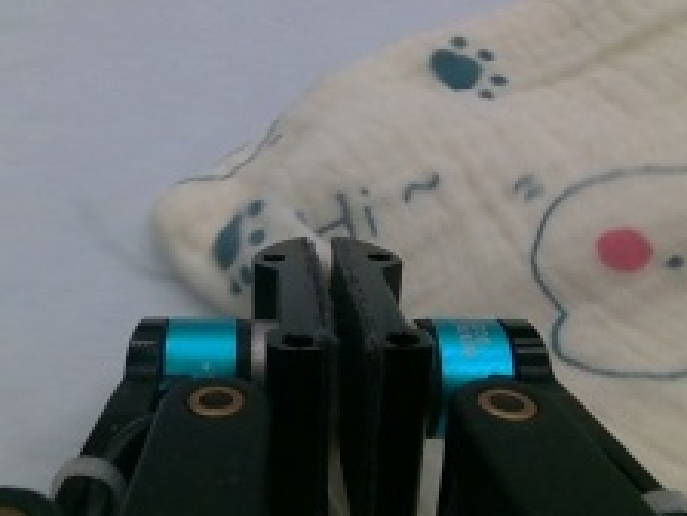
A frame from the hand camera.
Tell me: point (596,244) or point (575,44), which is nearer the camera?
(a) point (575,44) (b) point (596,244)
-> (b)
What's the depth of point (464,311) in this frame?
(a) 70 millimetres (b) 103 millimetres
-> (b)
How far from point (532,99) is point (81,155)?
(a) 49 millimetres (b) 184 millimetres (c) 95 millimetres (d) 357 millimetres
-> (c)
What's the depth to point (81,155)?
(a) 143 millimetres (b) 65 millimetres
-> (a)
